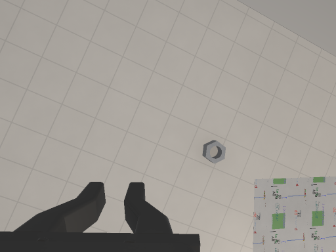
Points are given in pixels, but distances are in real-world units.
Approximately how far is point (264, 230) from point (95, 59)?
0.40m

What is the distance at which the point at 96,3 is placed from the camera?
1.148ft

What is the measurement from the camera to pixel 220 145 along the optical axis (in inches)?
14.65

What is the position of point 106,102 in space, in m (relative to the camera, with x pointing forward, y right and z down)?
(0.356, -0.095, -0.037)

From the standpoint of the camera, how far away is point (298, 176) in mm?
418

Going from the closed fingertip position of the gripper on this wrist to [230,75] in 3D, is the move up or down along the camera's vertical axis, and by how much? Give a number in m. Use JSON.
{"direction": "up", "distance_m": 0.125}

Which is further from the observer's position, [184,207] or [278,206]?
[278,206]

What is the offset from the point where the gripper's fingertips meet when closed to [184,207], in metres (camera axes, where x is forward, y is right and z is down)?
(0.244, 0.058, 0.094)

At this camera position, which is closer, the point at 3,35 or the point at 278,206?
the point at 3,35

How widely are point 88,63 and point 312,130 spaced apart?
15.82 inches

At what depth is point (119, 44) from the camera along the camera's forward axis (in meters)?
0.36

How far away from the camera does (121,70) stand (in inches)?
14.13

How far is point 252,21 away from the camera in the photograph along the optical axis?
1.294 feet

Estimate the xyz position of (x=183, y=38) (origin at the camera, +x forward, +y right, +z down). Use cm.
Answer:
(37.4, 2.5, -14.2)

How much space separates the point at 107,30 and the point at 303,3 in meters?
1.14

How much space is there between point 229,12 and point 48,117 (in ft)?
1.09

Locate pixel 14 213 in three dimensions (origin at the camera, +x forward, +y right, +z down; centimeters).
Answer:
(33.8, -22.5, 12.8)

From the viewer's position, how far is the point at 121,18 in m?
0.36

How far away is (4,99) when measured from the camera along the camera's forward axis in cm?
33.2

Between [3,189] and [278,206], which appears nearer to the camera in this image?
[3,189]

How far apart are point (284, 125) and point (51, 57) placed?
397mm

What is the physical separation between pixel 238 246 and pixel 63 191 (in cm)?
30.3

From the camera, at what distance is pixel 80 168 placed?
0.35 metres

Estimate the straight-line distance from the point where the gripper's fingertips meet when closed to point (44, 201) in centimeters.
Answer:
26.7

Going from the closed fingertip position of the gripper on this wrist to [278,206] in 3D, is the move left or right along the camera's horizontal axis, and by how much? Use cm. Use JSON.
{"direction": "right", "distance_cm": 22.7}
